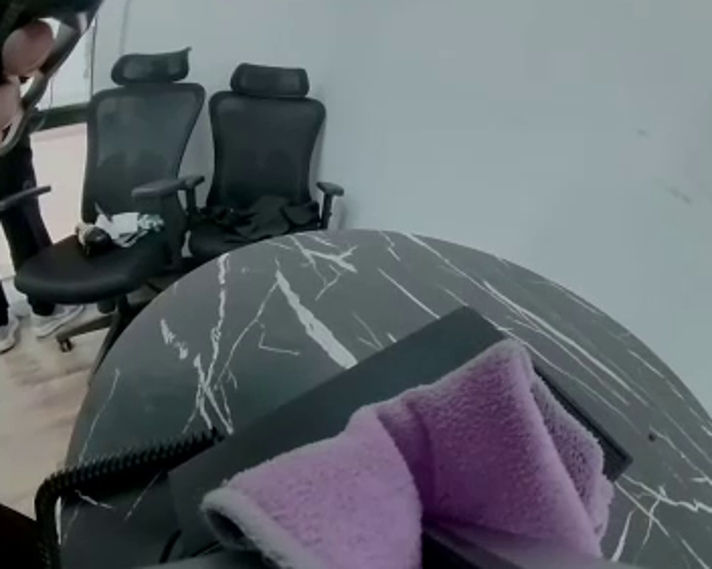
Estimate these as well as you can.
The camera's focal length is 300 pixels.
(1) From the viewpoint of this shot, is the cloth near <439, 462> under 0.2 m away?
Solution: Yes.
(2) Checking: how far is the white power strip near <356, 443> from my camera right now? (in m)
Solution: No white power strip visible.
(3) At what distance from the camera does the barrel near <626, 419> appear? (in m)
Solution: Not in view.
